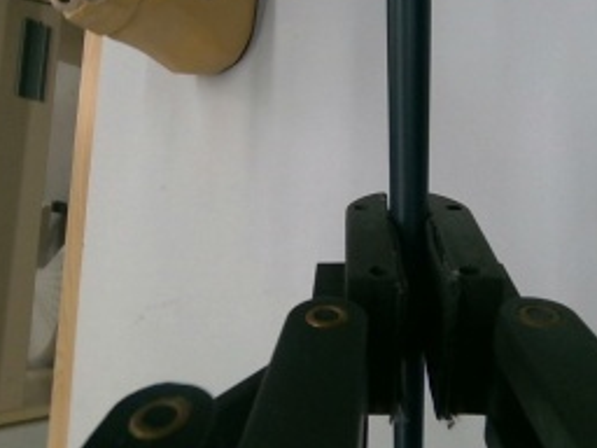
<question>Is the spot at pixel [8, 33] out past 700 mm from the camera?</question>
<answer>Yes.</answer>
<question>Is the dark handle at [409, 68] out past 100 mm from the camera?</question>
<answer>No.</answer>
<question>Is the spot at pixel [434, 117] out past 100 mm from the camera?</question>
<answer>Yes.</answer>
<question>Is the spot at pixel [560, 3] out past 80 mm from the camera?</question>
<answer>Yes.</answer>
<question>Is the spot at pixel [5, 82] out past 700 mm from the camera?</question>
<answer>Yes.</answer>
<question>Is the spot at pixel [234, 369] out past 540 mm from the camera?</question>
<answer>No.</answer>
